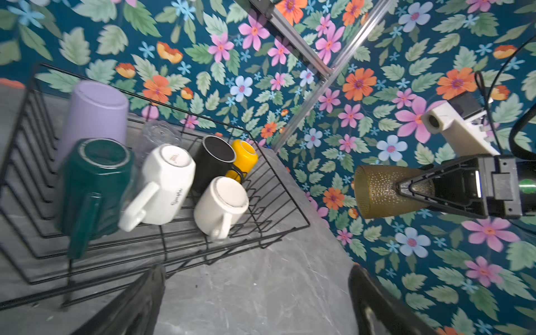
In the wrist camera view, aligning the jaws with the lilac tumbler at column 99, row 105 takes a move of 20.3cm to the left and 4.8cm up.
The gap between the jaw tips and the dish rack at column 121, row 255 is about 28.2cm.
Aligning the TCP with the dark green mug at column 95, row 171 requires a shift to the left.
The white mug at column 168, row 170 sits 21.6cm from the gripper's fingertips.
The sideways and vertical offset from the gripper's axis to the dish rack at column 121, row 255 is 19.9cm to the left and 14.4cm down.
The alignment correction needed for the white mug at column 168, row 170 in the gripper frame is 12.2cm to the left and 3.1cm down.
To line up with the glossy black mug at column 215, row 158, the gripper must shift left.
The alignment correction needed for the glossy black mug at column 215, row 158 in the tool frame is 8.0cm to the left and 6.1cm down.
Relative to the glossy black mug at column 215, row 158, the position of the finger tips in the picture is lower.
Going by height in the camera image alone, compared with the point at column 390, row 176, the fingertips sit lower.
